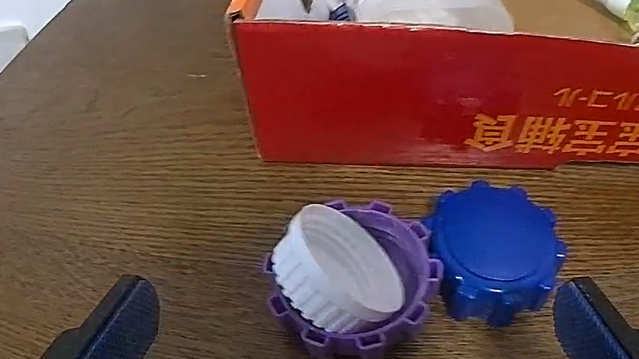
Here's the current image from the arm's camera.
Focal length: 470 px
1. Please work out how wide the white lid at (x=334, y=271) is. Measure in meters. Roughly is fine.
about 0.04 meters
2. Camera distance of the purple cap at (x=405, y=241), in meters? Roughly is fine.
about 0.15 meters
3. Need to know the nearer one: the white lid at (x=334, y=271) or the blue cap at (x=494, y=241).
the white lid
